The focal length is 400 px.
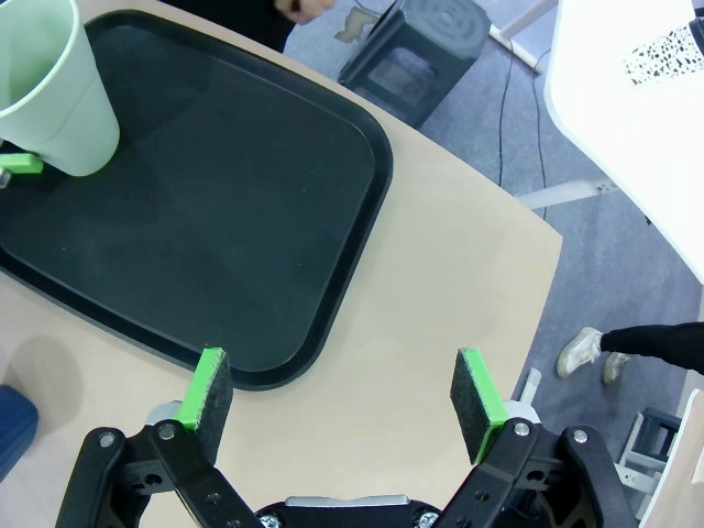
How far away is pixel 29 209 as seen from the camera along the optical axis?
261 mm

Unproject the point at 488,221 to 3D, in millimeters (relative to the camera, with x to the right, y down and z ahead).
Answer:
(143, -55, 401)

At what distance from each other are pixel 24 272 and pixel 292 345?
24.9 cm

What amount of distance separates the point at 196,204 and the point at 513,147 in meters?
1.486

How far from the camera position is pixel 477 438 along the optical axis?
107 mm

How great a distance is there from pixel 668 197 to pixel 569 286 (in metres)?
1.073

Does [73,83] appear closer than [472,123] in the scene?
Yes

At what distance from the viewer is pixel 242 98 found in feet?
1.060

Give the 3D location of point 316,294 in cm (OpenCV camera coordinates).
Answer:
(-3.2, 1.7, 34.0)

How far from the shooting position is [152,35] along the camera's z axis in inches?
11.62

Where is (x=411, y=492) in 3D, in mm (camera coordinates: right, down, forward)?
(61, 226, 367)

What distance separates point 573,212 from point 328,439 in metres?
1.620

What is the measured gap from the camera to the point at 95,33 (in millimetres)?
274

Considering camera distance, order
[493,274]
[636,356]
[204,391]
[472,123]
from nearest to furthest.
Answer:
1. [204,391]
2. [493,274]
3. [472,123]
4. [636,356]

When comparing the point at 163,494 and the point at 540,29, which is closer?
the point at 163,494

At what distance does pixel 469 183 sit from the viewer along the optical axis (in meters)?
0.395

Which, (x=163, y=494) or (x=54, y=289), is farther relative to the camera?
(x=163, y=494)

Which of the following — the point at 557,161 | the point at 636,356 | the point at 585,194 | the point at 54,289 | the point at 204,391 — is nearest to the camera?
the point at 204,391

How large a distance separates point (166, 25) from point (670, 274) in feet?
8.433

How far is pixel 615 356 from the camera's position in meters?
1.596

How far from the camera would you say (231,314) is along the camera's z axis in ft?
1.040

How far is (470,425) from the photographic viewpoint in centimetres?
11.4

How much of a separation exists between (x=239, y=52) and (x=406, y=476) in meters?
0.441
